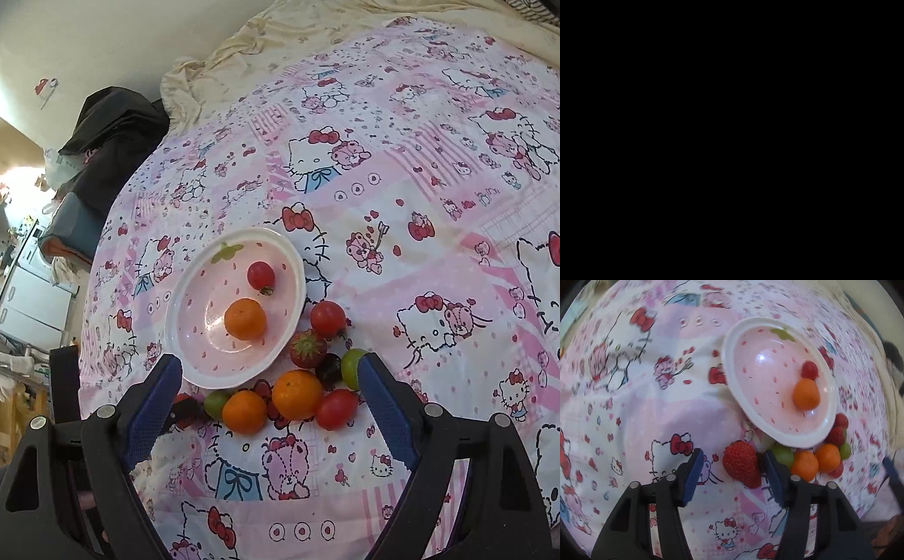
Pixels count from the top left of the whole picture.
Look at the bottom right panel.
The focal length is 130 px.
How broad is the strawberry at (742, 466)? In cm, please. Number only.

3.1

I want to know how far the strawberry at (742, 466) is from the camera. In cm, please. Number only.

10.8

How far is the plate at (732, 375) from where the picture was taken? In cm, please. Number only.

13.0

